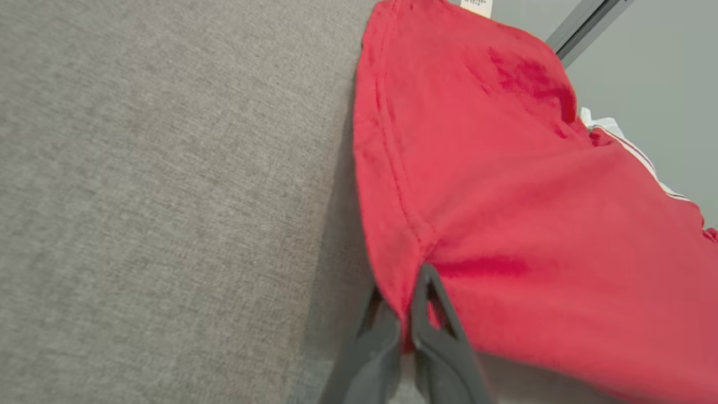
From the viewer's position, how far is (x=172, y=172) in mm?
138

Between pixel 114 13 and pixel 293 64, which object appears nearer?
pixel 114 13

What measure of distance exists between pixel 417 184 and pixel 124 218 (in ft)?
0.33

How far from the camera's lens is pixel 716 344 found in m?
0.21

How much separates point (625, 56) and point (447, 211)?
2.248ft

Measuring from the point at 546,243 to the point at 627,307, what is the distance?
56mm

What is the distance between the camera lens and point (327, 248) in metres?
0.15

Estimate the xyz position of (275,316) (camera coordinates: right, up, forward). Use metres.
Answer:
(-0.025, -0.035, 0.128)

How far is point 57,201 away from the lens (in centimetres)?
11.9

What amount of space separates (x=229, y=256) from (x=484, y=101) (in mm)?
186

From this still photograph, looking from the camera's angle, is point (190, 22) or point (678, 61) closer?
point (190, 22)

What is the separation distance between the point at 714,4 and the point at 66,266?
2.738 feet

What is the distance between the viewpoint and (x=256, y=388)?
11.6cm

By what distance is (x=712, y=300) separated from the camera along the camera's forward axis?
0.24 m

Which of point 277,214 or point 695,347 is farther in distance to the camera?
point 695,347

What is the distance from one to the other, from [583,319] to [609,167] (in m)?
0.15

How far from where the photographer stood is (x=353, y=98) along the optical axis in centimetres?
20.8

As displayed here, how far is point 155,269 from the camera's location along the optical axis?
0.394 ft

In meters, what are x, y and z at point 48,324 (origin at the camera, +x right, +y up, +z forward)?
(-0.073, -0.029, 0.104)

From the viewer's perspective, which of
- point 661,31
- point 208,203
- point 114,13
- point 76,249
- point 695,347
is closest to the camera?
point 76,249

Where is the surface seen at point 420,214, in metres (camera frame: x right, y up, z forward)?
(0.023, -0.005, 0.153)

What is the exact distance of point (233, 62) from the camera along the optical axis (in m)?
0.18

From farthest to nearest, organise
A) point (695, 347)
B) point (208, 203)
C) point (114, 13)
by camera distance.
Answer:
1. point (695, 347)
2. point (114, 13)
3. point (208, 203)
